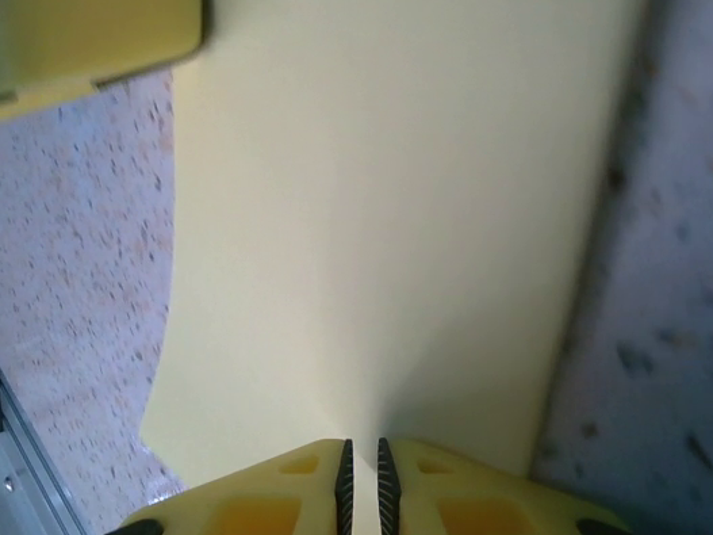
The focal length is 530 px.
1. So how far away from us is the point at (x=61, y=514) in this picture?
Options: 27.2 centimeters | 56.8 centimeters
27.2 centimeters
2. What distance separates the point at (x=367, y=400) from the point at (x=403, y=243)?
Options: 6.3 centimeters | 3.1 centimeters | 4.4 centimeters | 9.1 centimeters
3.1 centimeters
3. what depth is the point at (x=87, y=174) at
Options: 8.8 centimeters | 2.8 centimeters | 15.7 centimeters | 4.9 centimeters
15.7 centimeters
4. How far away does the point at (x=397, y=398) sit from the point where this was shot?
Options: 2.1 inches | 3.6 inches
3.6 inches
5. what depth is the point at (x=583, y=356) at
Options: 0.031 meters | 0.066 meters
0.066 meters
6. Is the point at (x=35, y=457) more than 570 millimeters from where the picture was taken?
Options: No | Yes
No
